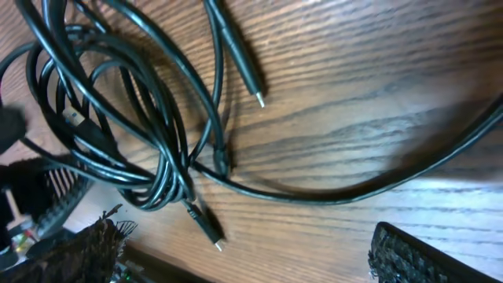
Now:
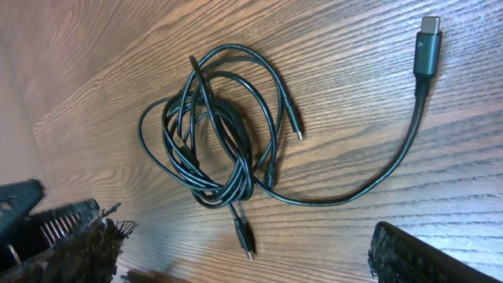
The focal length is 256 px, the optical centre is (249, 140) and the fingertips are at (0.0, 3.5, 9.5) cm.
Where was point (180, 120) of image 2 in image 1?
[65, 80]
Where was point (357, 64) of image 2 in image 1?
out of view
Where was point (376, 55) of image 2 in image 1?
out of view
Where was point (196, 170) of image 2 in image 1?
[113, 160]
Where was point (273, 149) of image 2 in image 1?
[215, 130]
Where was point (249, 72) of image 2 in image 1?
out of view
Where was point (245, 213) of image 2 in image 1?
[202, 197]
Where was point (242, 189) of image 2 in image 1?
[180, 188]
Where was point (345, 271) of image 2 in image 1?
[340, 273]
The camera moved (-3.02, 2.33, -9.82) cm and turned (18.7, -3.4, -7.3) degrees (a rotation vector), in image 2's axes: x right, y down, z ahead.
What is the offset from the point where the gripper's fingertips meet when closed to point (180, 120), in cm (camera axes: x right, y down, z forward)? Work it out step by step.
Same point in image 1: (65, 80)
Lens distortion: small
Corrected for the turn = (65, 80) rotated by (-18.7, 3.4, 7.3) degrees = (96, 145)
Parallax in x = 96 - 180 = -84 px
Pixels from centre = 96 - 249 = -153 px
Depth = (focal length * move right - pixels from centre * move ahead) / parallax = (256 * (-3.02) - (-153) * (-9.82)) / (-84) = (-773.12 - 1502.46) / (-84) = -2275.58 / (-84) = 27.1 cm
Right of the camera = (x - centre x) * depth / focal length = (180 - 249) * 27.1 / 256 = -7.3 cm
Down from the camera = (y - centre y) * depth / focal length = (120 - 140) * 27.1 / 256 = -2.1 cm
From the fingertips = (right, down, depth) - fingertips = (-7.3, -2.1, 27.1) - (0.0, 3.5, 9.5) = (-7.3, -5.6, 17.6) cm
Would the fingertips close on that exact spot? no
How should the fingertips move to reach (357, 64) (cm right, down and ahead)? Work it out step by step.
Same point in image 1: out of view, so can't triangulate
Estimated depth ~ 17.9 cm
Right of the camera ~ 7.7 cm
Down from the camera ~ -5.4 cm
From the fingertips = (right, down, depth) - fingertips = (7.7, -5.4, 17.9) - (0.0, 3.5, 9.5) = (7.7, -8.9, 8.4) cm
Would the fingertips close on that exact spot? no
